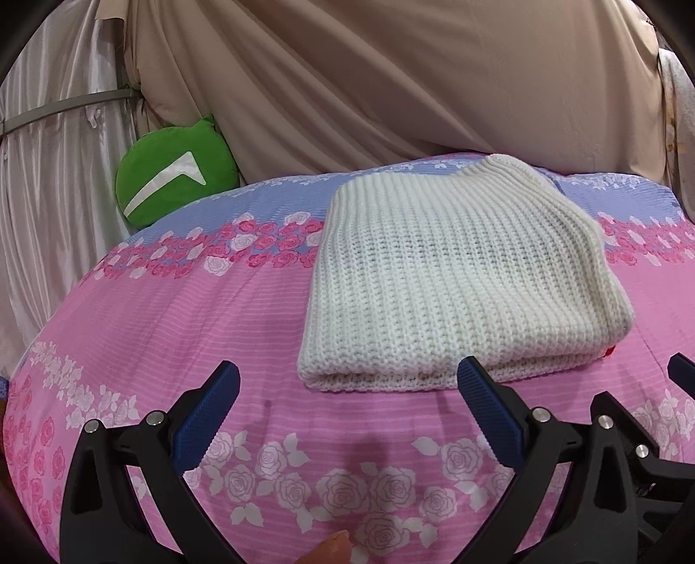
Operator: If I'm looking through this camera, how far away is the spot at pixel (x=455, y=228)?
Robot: 16.9 centimeters
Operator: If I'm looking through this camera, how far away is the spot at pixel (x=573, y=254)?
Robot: 12.2 centimeters
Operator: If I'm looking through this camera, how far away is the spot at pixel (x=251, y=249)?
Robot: 30.5 centimeters
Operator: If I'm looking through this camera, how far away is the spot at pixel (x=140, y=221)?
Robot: 53.3 centimeters
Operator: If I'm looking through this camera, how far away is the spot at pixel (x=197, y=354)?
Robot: 18.3 centimeters
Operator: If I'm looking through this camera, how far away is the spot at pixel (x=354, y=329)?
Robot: 13.9 centimeters
